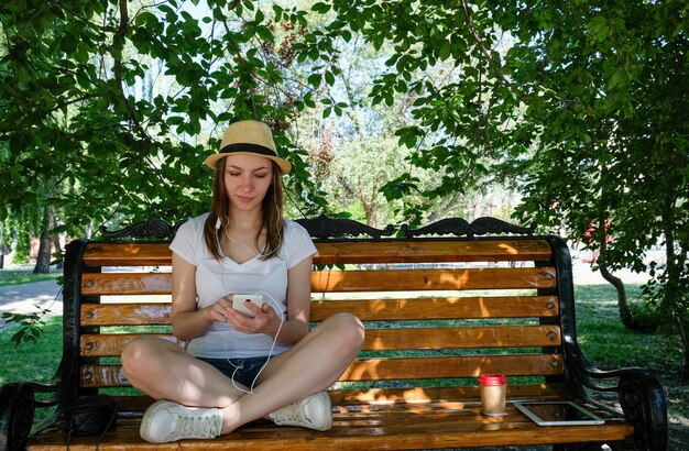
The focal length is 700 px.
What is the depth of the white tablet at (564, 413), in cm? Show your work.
Endpoints: (513, 402), (604, 422)
Physical span ≈ 38.3 cm
Apparent span = sqrt((604 - 513)^2 + (422 - 402)^2) = 93 px
Distance from the camera = focal length * physical span / apparent span = 700 * 38.3 / 93 = 288.3 cm
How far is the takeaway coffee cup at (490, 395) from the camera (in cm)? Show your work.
Endpoints: (492, 373), (492, 416)
Physical span ≈ 17.3 cm
Apparent span = 416 - 373 = 43 px
Distance from the camera = focal length * physical span / apparent span = 700 * 17.3 / 43 = 281.6 cm
